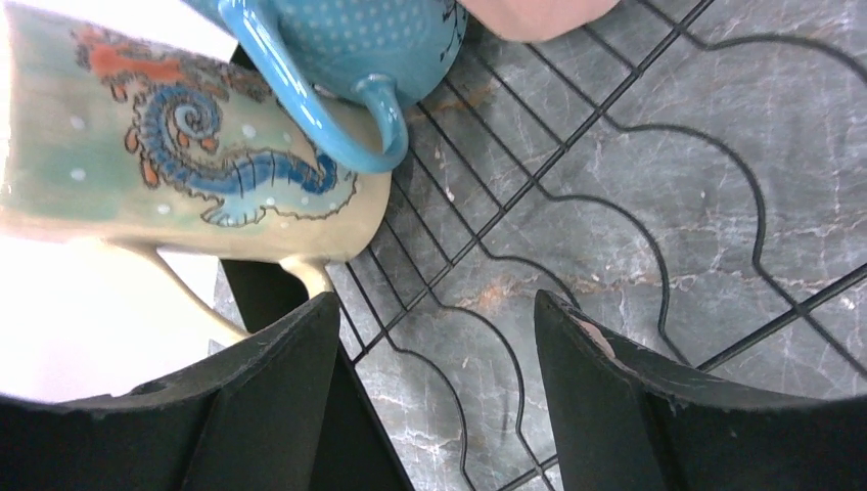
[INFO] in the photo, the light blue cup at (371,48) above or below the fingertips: Above
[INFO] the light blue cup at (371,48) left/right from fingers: Left: 25 mm
